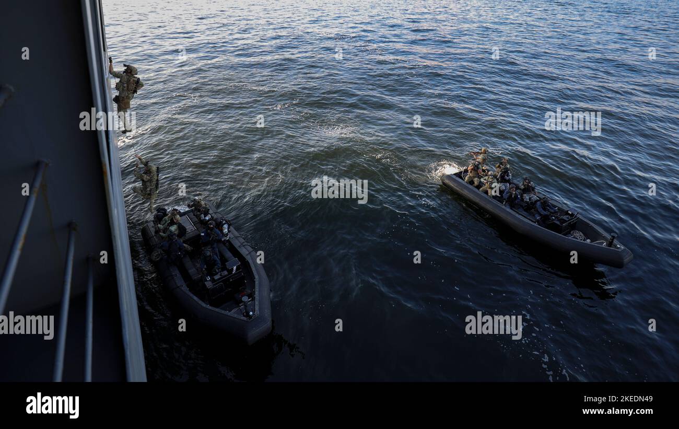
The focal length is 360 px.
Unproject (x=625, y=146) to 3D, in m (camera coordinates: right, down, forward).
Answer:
(24.18, -5.77, 30.25)

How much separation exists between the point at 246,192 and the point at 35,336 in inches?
747

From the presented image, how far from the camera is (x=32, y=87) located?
167 inches

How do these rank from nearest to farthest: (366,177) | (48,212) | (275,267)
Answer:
(48,212), (275,267), (366,177)

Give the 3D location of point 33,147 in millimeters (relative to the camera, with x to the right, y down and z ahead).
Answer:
(-3782, -833, 4434)

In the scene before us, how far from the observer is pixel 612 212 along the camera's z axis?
2273cm

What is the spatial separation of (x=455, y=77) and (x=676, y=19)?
2640 inches

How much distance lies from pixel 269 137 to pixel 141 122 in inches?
473

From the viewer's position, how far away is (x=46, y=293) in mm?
5059

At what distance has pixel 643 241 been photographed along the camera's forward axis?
2055cm

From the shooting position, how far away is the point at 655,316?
16.4 m

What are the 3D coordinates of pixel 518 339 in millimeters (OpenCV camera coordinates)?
(7567, 5303, 15164)

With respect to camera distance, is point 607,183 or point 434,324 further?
point 607,183

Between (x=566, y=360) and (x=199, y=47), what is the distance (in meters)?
56.3

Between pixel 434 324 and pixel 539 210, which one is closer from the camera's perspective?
pixel 434 324

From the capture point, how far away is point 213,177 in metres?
24.7

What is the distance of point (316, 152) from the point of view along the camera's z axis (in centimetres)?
2786

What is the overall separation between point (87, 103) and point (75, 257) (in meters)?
2.15

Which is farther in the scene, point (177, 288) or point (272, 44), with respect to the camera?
point (272, 44)

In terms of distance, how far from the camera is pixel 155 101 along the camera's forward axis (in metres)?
35.3

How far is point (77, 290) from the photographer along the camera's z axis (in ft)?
17.0

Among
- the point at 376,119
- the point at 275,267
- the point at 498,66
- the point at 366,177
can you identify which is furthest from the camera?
the point at 498,66

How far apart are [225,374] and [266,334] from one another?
2.02 m
